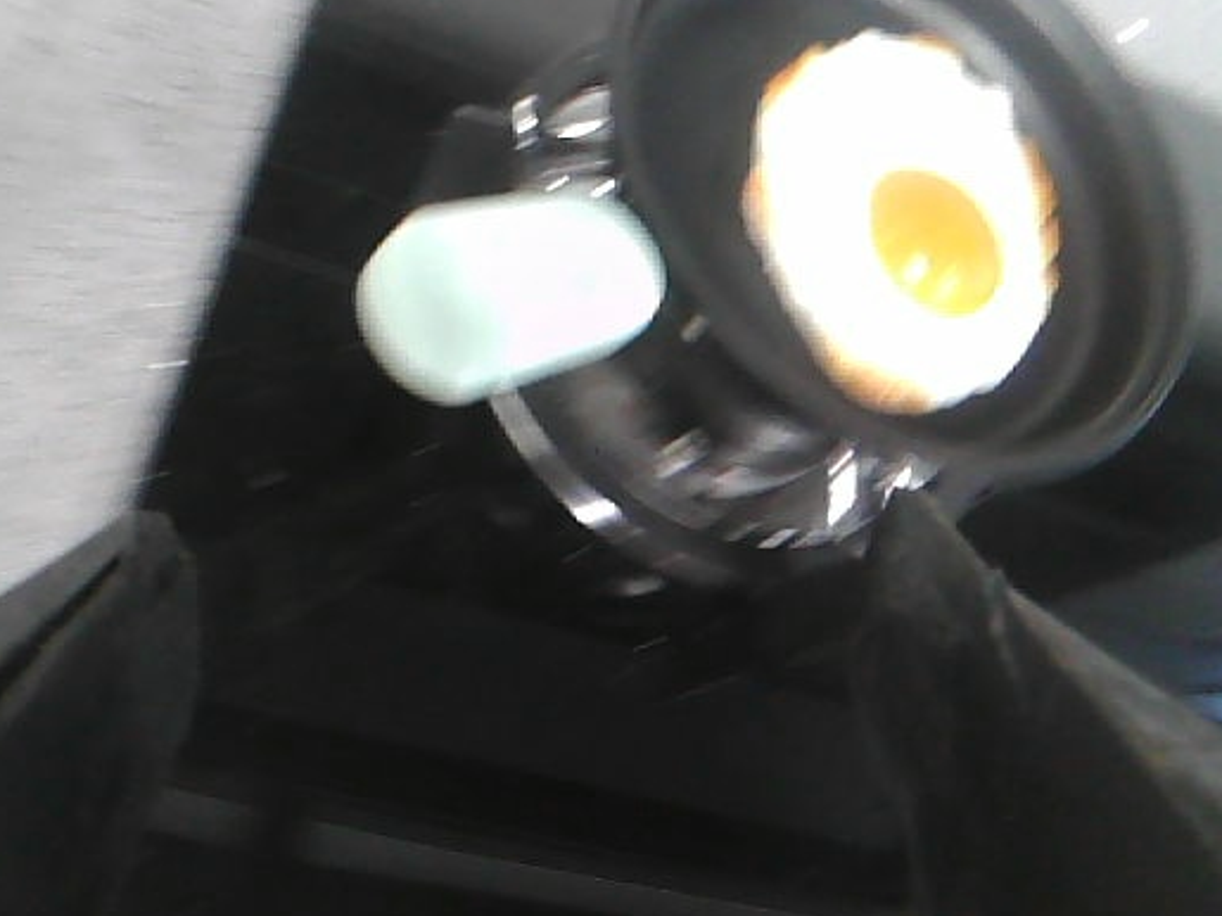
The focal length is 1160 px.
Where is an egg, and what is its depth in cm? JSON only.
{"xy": [898, 198], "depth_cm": 29.1}
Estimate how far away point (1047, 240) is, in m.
0.315
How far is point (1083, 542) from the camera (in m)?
0.369
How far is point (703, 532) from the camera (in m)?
0.306
